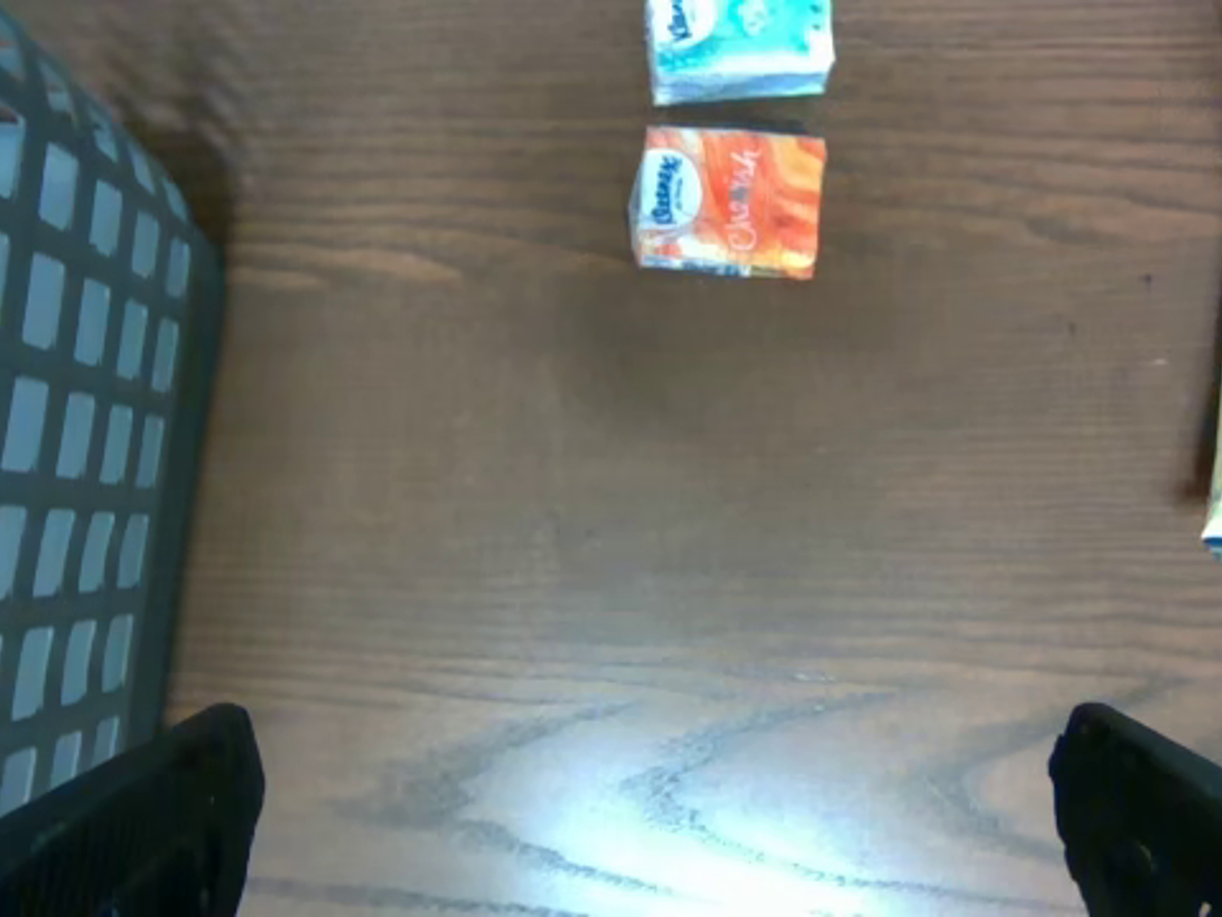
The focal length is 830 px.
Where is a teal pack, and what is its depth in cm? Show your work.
Position in the image: (739, 49)
Edge pixels: (650, 52), (833, 52)
Size in pixels = 833 − 650 = 183 px
Real size ≈ 7.4 cm
Distance from the camera = focal length × real size / size in pixels = 830 × 7.4 / 183 = 33.6 cm
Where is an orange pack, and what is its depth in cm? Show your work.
Position in the image: (729, 182)
Edge pixels: (632, 193), (817, 210)
Size in pixels = √((817 − 632)² + (210 − 193)²) = 186 px
Real size ≈ 7.3 cm
Distance from the camera = focal length × real size / size in pixels = 830 × 7.3 / 186 = 32.6 cm
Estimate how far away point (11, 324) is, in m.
0.22
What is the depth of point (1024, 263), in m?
0.35
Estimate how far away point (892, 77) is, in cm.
35.8
